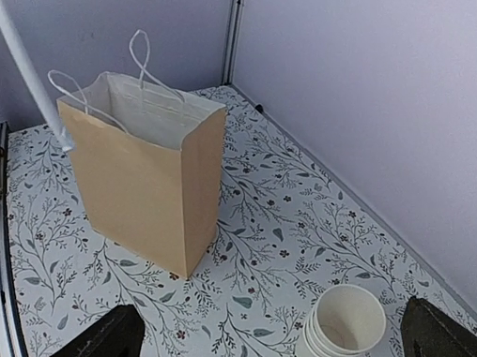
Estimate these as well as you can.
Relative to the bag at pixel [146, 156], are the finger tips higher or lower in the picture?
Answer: The finger tips are lower in the picture.
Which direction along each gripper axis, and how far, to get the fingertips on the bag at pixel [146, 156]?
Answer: You'd move 5.2 inches left, 2.1 inches down and 9.8 inches forward.
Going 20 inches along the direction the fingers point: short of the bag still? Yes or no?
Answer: no
